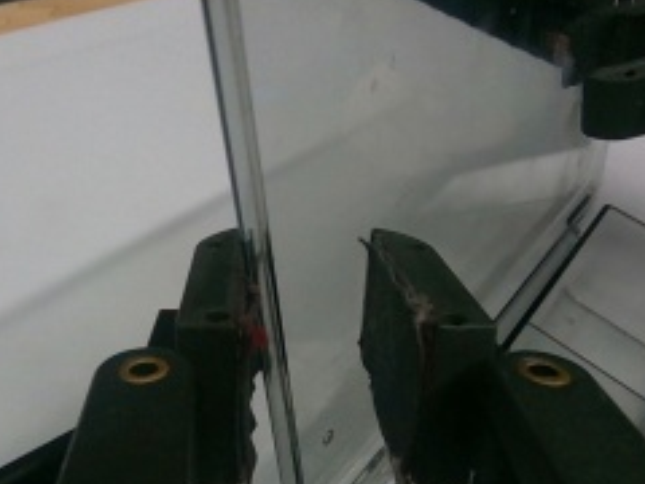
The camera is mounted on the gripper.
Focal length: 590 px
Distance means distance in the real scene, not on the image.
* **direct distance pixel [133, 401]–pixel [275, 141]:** 4.3 cm
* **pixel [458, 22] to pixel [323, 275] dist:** 7.1 cm
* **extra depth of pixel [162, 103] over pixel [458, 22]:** 15.9 cm
